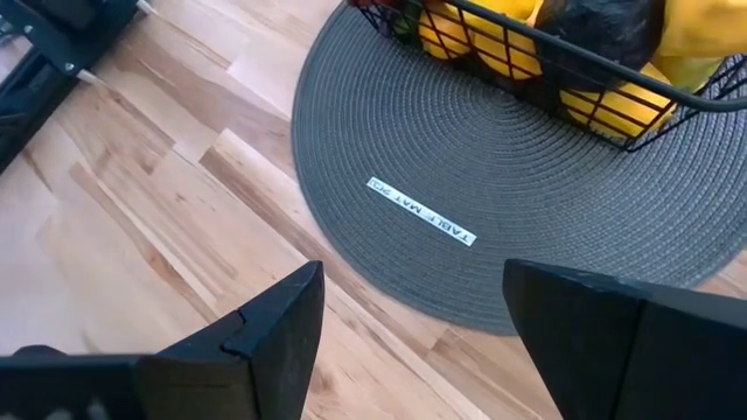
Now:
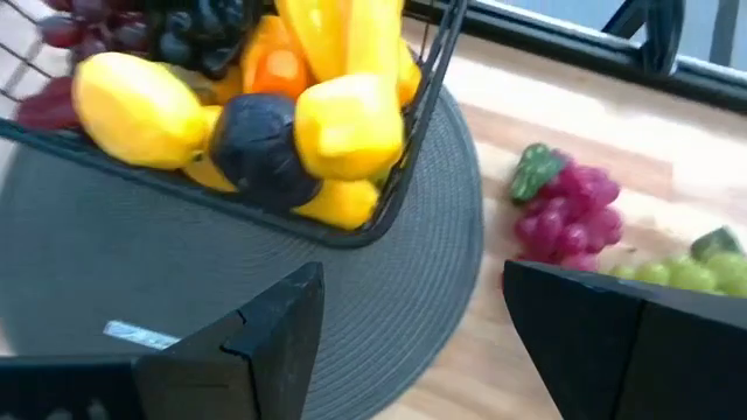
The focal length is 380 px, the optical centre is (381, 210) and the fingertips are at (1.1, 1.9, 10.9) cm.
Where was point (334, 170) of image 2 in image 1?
[703, 38]
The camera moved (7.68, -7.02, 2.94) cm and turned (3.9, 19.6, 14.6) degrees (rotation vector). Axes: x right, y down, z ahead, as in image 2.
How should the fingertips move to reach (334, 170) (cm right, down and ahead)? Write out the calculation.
In image 1: (703, 38)
Lens distortion: small
Corrected for the turn = (703, 38) rotated by (-3.9, -19.6, -14.6) degrees = (483, 48)
Disparity in x = 483 - 334 = 149 px
Pixels from centre = 483 - 381 = 102 px
Depth = (focal length * move right - pixels from centre * move ahead) / disparity = (380 * 7.68 - 102 * 2.94) / 149 = (2918.4 - 299.88) / 149 = 2618.52 / 149 = 17.6 cm
Right of the camera = (x - centre x) * depth / focal length = (334 - 381) * 17.6 / 380 = -2.2 cm
Down from the camera = (y - centre y) * depth / focal length = (170 - 210) * 17.6 / 380 = -1.9 cm
Offset = (right, down, depth) - fingertips = (-2.2, -1.9, 17.6) - (1.1, 1.9, 10.9) = (-3.3, -3.8, 6.7) cm
Is that point where the fingertips would close? no
